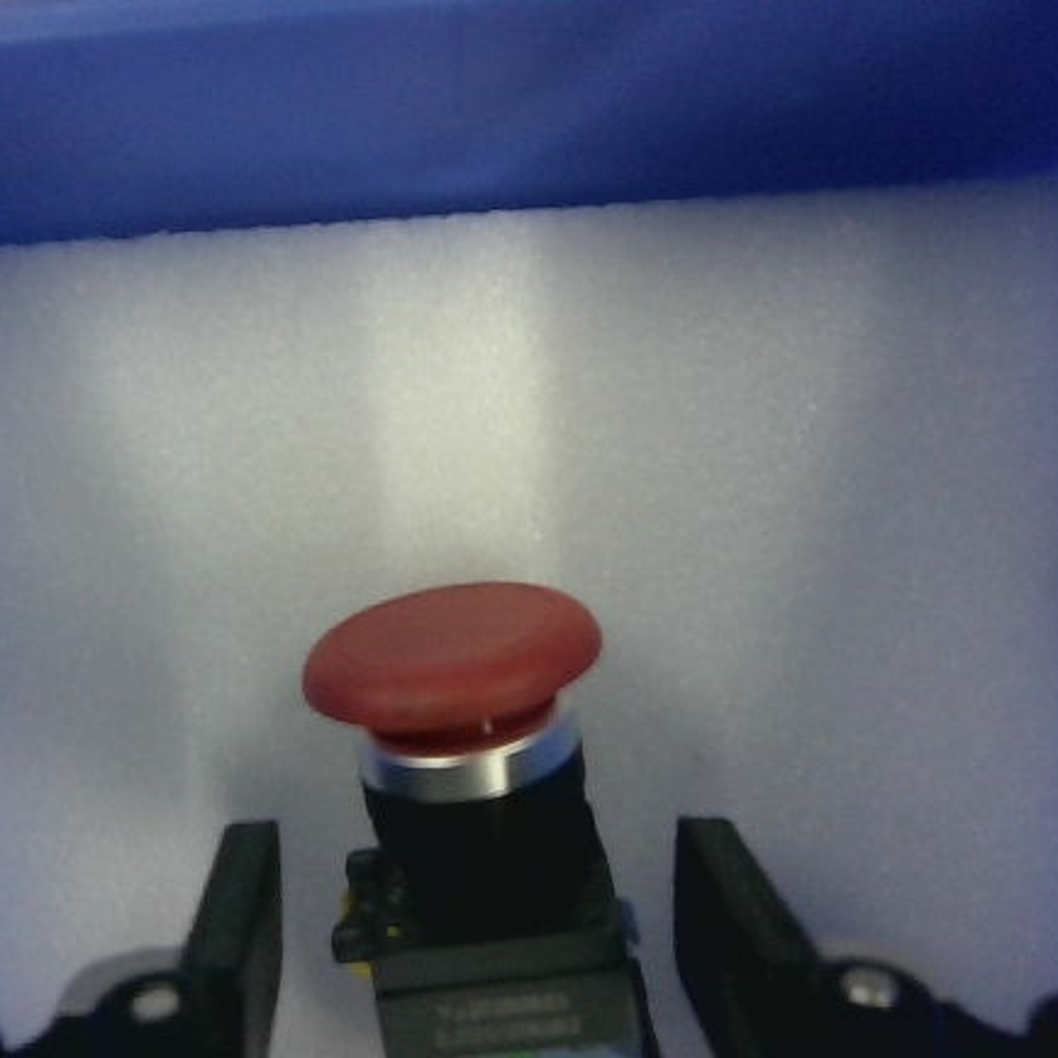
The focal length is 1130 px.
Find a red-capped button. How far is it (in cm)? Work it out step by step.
Location: (454, 664)
Opposite edges: (303, 669), (588, 669)
Size in the image = 588 - 303 = 285 px
True size ≈ 3.7 cm
Distance = focal length · true size / size in the image = 1130 · 3.7 / 285 = 14.7 cm
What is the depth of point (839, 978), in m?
0.117
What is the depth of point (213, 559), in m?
0.173
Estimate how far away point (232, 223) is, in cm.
16.5
